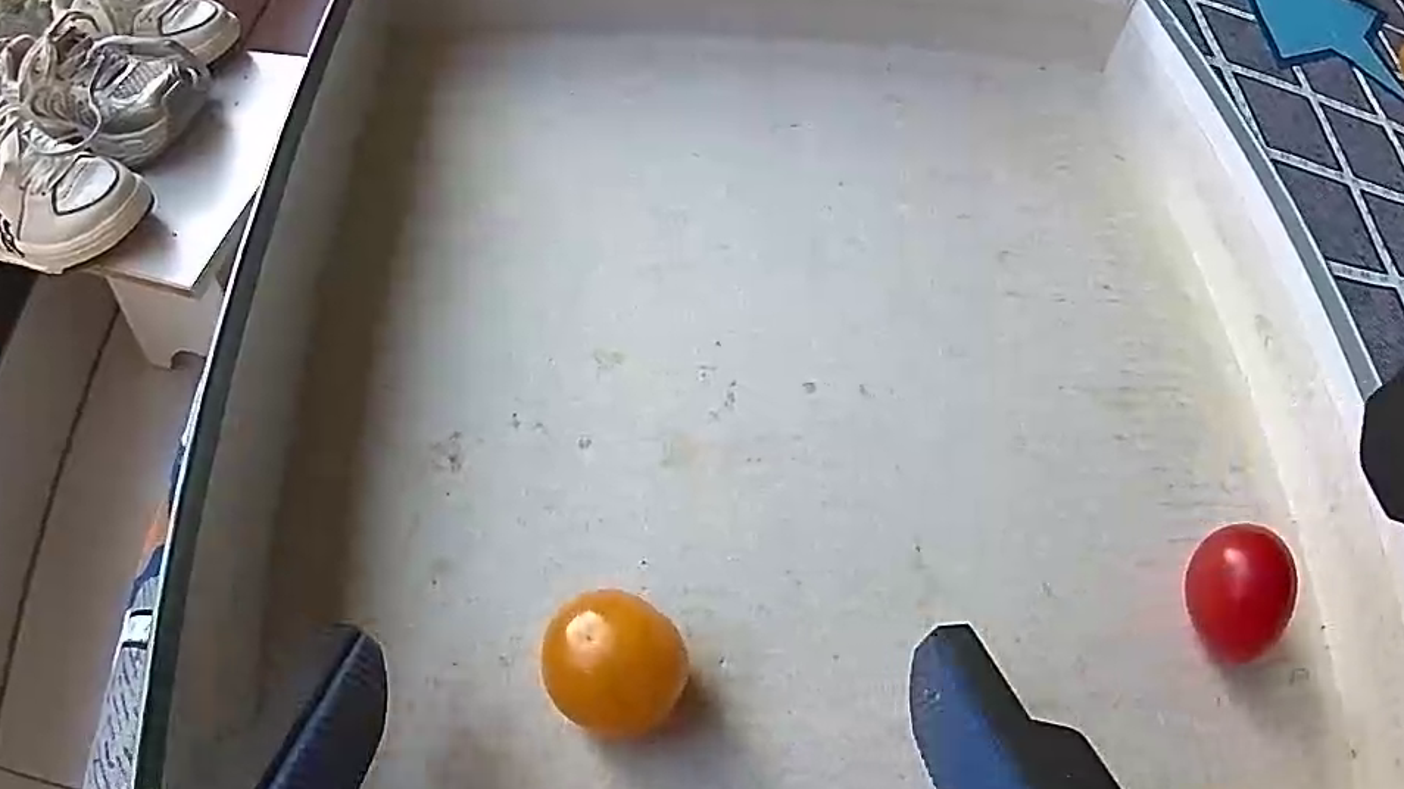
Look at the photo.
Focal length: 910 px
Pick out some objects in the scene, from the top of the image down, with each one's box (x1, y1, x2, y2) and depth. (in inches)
- red cherry tomato: [1183, 524, 1298, 664], 5.1 in
- orange cherry tomato: [540, 589, 689, 737], 4.7 in

